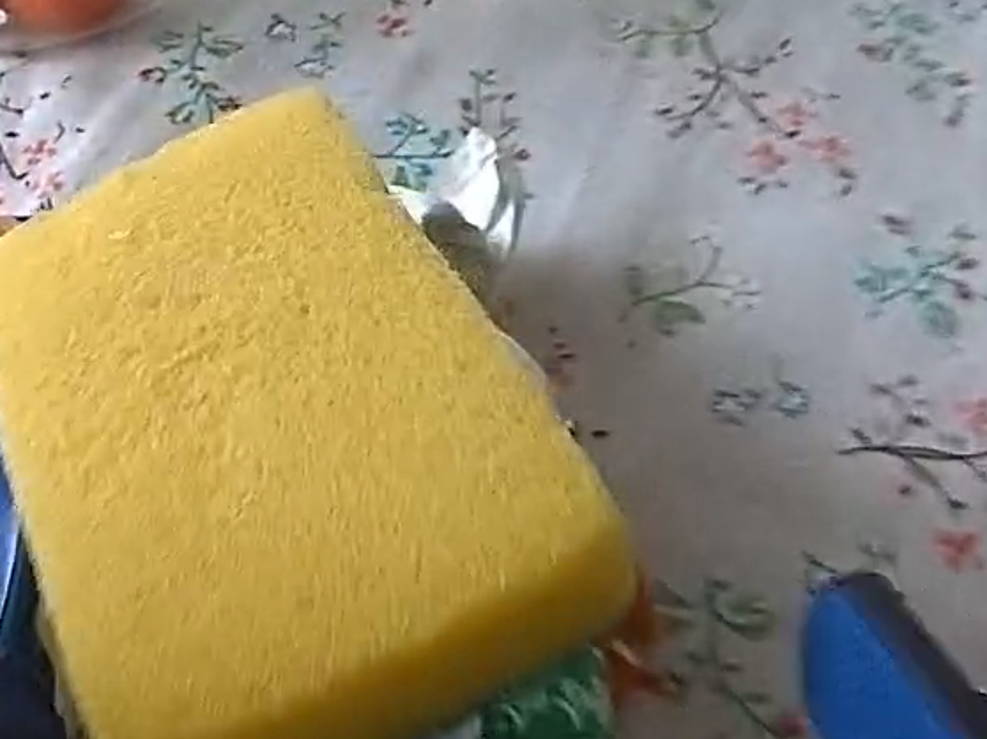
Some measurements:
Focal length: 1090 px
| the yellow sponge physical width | 5.6 centimeters |
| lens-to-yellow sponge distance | 10.7 centimeters |
